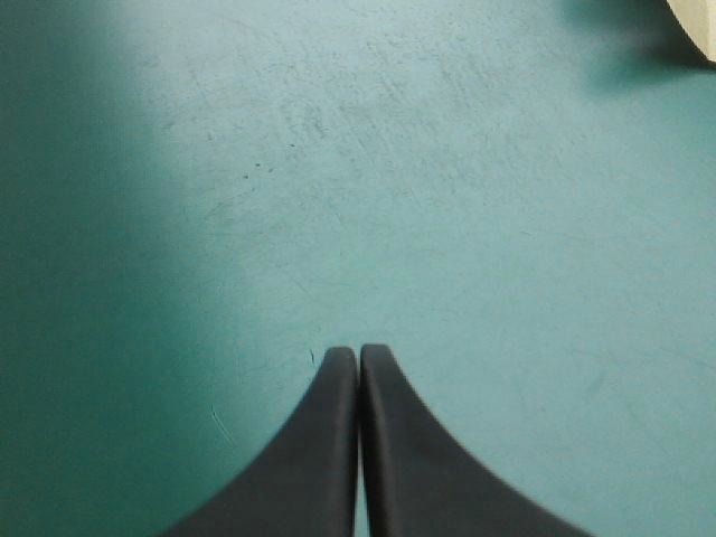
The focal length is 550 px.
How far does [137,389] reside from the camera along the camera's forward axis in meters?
0.27

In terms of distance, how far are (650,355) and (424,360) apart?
0.376 feet

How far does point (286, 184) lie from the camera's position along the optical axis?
352mm

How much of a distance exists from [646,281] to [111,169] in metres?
0.33

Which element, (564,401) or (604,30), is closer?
(564,401)

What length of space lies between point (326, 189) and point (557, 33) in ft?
0.84

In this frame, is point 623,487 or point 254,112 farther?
point 254,112

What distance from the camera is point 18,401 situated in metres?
0.26

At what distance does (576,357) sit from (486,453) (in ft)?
0.23

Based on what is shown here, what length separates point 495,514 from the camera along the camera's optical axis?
61 mm

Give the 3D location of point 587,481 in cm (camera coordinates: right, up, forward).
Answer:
(10.2, -10.6, 24.5)

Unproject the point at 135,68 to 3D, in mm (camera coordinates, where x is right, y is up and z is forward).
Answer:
(-163, 129, 418)

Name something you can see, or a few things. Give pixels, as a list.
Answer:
- box (703, 21)

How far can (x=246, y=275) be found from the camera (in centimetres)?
30.9

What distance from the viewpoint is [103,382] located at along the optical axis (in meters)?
0.27

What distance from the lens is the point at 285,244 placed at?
32.2 centimetres

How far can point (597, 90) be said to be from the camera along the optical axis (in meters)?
0.41
